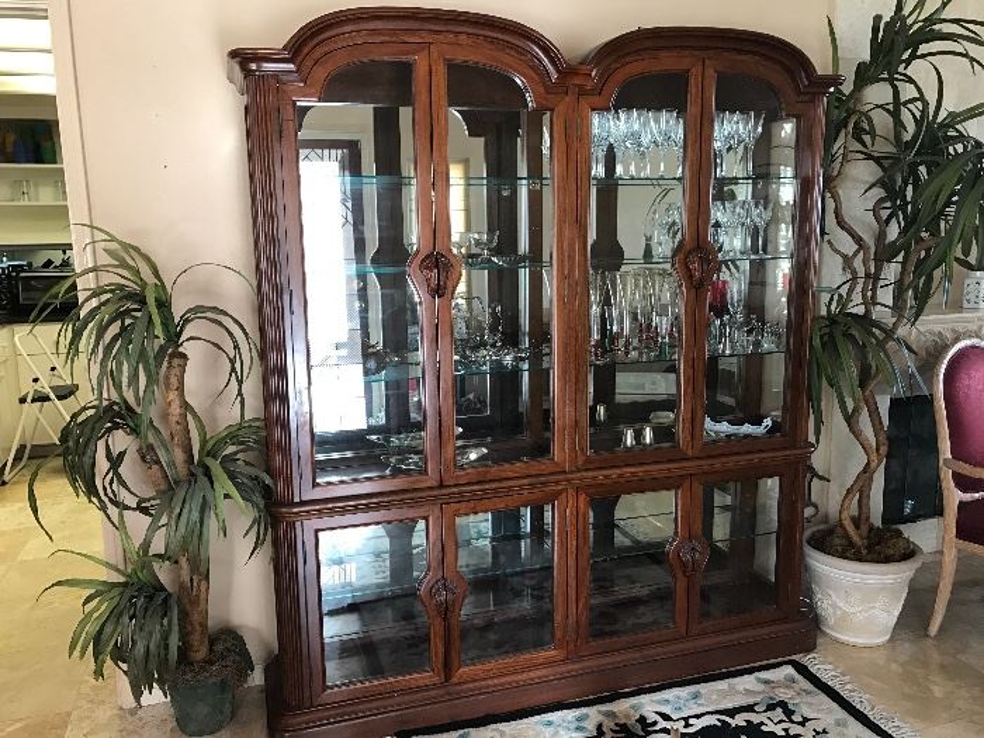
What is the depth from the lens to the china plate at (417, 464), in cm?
224.0
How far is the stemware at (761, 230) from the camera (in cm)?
254.1
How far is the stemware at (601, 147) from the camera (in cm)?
230.1
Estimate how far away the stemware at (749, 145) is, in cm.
244.7
